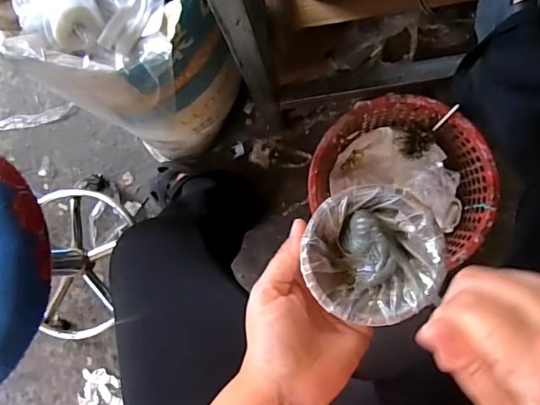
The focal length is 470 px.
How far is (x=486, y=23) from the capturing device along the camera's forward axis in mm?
764

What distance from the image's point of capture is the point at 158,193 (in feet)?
3.110

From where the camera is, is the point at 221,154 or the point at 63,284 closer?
the point at 63,284

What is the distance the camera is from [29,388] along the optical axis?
3.351 ft

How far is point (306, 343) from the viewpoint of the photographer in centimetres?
29.2

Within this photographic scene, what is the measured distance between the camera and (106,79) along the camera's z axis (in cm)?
66.3

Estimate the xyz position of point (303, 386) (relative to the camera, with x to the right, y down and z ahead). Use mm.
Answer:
(21, 113, 287)

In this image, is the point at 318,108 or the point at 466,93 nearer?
the point at 466,93

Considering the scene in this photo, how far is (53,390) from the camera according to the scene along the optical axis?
3.306ft

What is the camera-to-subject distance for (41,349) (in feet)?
3.393

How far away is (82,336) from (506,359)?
0.850 meters

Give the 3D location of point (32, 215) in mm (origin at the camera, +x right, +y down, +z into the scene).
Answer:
(-266, 15, 526)

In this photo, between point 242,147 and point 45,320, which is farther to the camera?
point 242,147

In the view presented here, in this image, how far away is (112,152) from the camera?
1.069 metres

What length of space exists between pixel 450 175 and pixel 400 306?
0.558 m

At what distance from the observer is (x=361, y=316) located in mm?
276

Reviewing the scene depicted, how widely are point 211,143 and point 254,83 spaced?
327mm

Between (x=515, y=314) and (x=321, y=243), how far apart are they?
12.1 cm

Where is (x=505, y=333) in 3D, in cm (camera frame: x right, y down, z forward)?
(9.1, 5.1, 18.2)

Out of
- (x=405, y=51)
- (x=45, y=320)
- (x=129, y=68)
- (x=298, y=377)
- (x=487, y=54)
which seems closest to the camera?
(x=298, y=377)

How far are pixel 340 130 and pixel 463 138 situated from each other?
19.3 cm

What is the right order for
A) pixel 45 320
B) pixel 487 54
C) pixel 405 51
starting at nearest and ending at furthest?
pixel 487 54
pixel 45 320
pixel 405 51

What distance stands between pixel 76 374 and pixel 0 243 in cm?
62.2
